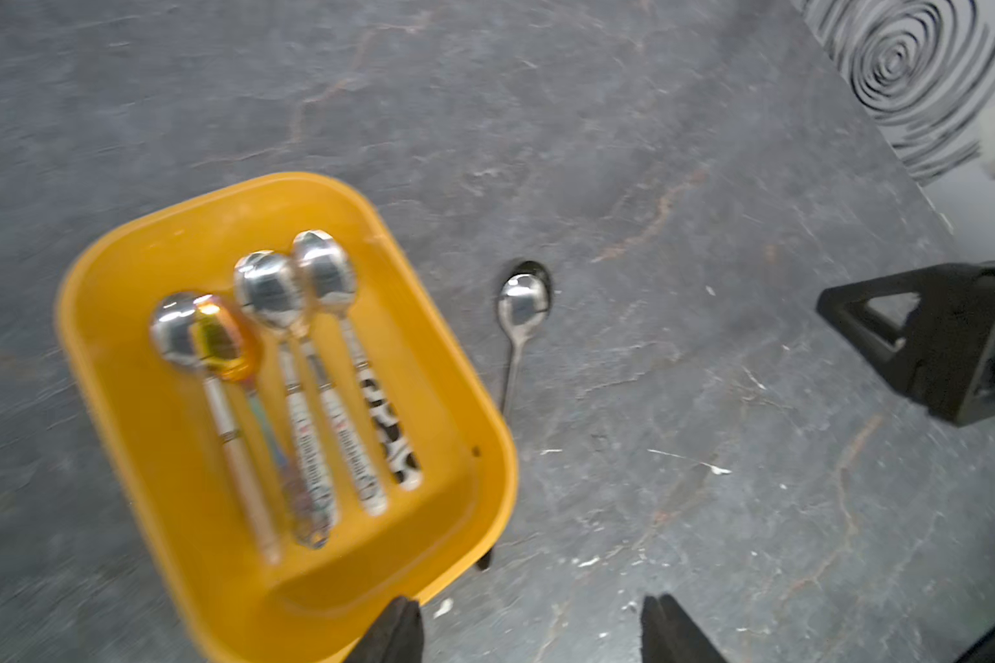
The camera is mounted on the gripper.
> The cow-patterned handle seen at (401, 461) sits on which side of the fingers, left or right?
left
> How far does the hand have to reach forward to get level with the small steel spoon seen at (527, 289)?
approx. 274 millimeters
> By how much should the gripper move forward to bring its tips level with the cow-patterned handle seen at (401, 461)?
approx. 160 millimeters
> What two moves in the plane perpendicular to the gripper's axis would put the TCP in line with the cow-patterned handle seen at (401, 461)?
82 millimeters to the left and 88 millimeters down
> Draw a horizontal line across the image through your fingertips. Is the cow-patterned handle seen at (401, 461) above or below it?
above
